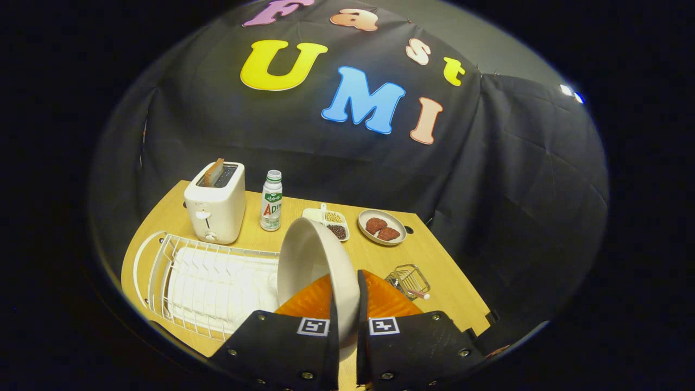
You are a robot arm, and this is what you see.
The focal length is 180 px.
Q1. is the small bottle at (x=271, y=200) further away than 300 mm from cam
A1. yes

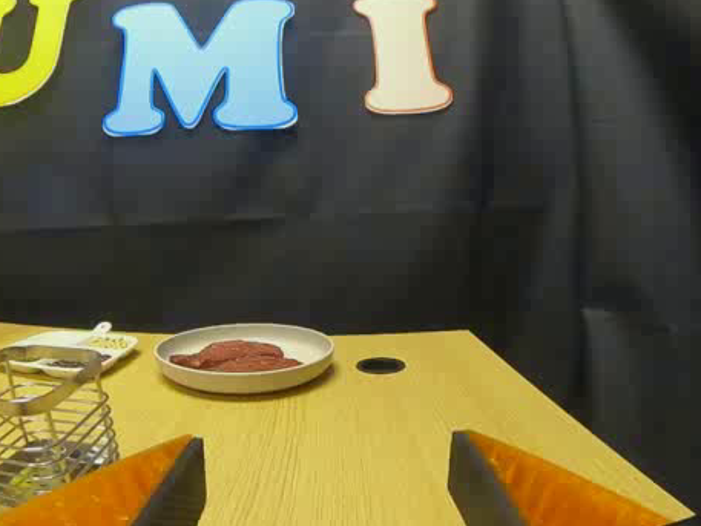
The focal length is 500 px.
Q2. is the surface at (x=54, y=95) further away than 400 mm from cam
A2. yes

